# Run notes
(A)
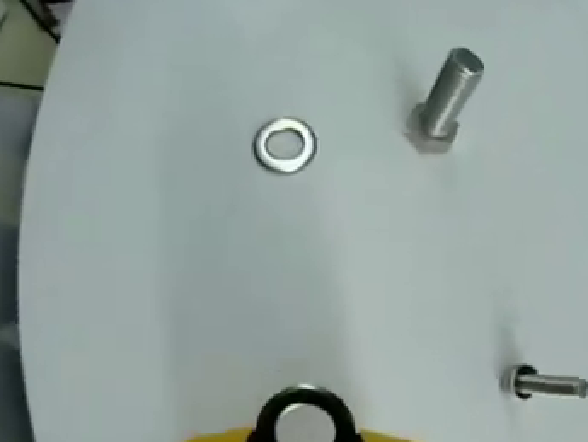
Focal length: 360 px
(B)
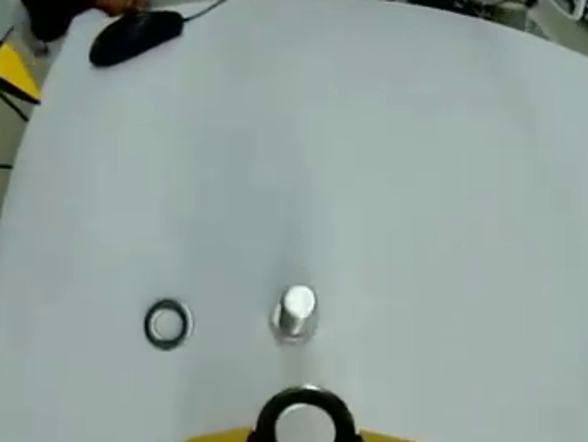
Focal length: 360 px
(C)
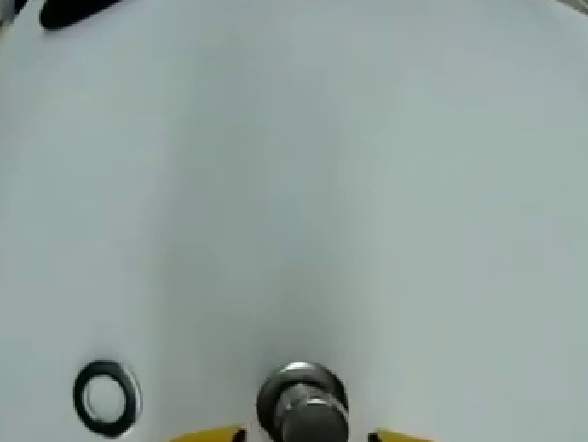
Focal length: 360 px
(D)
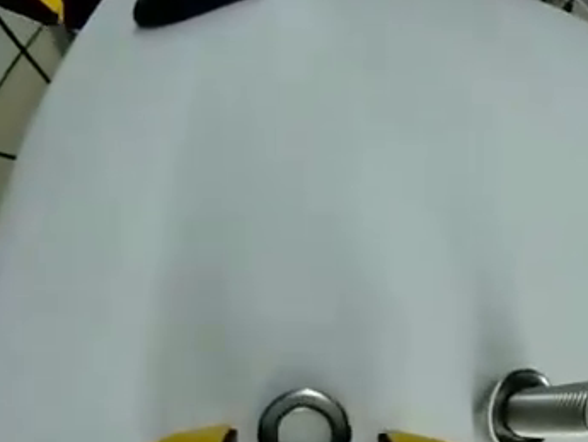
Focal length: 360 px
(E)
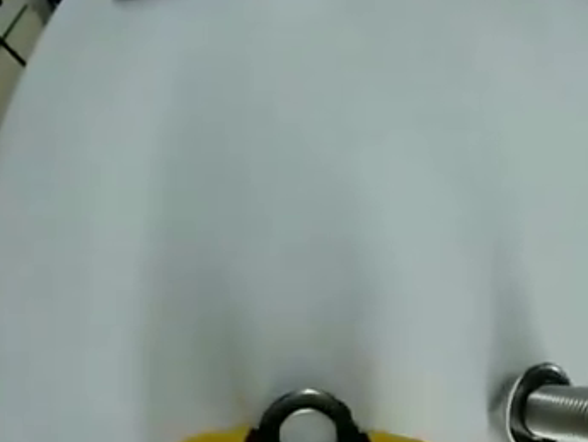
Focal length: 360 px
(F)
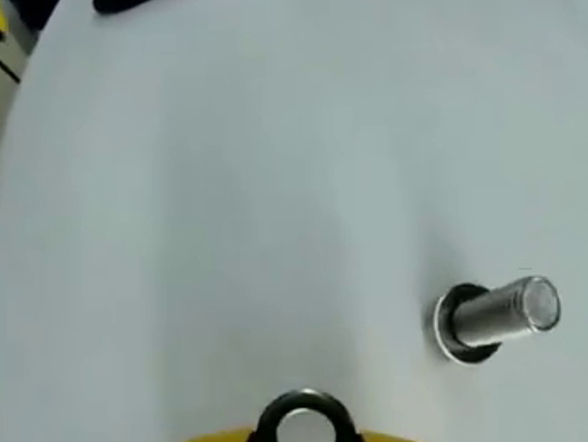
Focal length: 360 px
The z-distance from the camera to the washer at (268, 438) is 109 mm.
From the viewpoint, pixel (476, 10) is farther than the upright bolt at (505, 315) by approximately 145 mm.
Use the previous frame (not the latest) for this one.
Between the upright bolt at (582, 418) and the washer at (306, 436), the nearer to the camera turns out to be the upright bolt.
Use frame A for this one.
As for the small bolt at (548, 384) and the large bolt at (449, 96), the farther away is the large bolt.
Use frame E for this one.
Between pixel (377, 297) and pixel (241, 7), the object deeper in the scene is pixel (241, 7).
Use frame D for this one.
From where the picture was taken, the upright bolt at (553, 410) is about 82 mm away.
